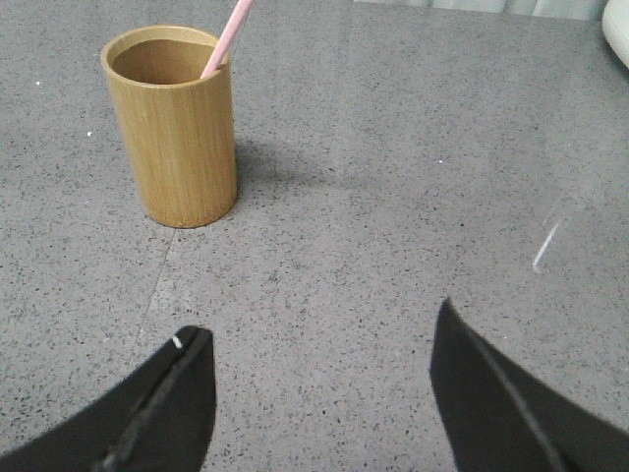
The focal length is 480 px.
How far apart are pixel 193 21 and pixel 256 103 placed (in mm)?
198

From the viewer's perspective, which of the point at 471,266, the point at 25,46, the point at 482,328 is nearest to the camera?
the point at 482,328

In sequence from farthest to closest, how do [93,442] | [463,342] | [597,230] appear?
[597,230], [463,342], [93,442]

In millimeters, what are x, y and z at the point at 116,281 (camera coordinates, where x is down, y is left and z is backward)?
(42, 143, -357)

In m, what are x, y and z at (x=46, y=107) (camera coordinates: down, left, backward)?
(-0.117, 0.266, -0.490)

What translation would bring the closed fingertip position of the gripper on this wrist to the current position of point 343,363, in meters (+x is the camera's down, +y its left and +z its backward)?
(0.061, -0.018, -0.207)

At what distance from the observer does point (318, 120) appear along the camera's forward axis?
0.501 meters

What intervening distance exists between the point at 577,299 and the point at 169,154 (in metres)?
0.318

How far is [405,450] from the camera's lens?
0.289m

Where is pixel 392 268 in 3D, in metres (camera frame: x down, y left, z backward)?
(0.035, -0.063, -0.378)

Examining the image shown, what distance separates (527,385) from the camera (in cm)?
8.2

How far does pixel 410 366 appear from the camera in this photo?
1.066ft

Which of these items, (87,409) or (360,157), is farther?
(360,157)

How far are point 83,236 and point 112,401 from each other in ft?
1.104

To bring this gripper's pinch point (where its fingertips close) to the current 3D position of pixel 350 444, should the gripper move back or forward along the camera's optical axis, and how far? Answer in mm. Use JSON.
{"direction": "forward", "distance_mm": 173}

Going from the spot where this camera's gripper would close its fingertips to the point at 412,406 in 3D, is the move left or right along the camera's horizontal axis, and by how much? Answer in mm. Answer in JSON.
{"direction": "right", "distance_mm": 61}

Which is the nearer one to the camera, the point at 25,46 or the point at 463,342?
the point at 463,342

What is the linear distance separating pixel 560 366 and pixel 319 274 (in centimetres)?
17.7

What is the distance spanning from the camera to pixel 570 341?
1.128ft

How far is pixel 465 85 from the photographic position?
1.843 feet

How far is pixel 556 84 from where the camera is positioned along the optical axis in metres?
0.572

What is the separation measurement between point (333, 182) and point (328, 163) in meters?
0.026

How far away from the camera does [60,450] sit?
0.067 meters

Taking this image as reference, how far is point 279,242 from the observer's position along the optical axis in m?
0.390

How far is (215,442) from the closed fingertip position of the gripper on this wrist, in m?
0.204

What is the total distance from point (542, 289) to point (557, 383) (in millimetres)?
75

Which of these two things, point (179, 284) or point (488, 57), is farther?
point (488, 57)
